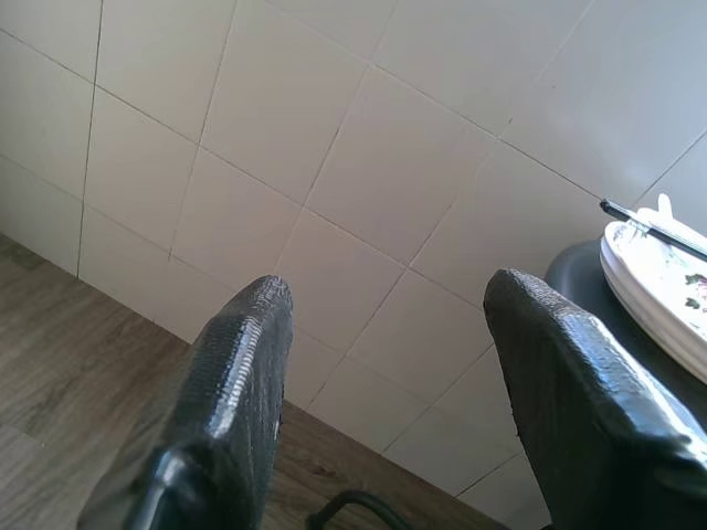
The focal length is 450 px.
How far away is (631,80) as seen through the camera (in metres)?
0.523

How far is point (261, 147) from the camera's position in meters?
0.695

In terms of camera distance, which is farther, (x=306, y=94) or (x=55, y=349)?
(x=55, y=349)

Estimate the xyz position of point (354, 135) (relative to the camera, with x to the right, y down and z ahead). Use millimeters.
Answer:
(0, -176, 644)

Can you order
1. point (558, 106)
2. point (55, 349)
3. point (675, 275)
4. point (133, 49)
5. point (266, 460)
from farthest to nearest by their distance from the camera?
point (55, 349) → point (133, 49) → point (558, 106) → point (675, 275) → point (266, 460)

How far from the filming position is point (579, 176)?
0.591 metres

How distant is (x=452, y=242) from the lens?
2.221ft

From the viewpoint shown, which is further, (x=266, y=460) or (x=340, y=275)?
(x=340, y=275)

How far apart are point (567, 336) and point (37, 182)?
104.7 centimetres

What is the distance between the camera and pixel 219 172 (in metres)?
0.740

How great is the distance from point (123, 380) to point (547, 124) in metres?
0.842

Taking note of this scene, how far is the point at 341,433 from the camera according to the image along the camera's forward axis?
38.02 inches

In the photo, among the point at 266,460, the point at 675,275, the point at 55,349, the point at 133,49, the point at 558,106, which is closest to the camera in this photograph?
the point at 266,460

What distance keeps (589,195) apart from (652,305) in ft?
1.000

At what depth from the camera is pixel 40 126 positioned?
31.67 inches

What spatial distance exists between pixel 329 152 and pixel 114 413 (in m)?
0.599

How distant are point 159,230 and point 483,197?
58.8 centimetres

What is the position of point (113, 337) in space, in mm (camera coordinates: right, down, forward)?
(-487, 161, 900)

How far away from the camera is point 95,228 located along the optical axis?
885 mm

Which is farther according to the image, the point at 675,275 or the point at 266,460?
the point at 675,275

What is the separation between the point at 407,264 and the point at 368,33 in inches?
13.31

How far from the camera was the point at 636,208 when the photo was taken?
0.591 metres

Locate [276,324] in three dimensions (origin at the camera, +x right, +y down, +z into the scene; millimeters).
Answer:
(-14, 12, 83)
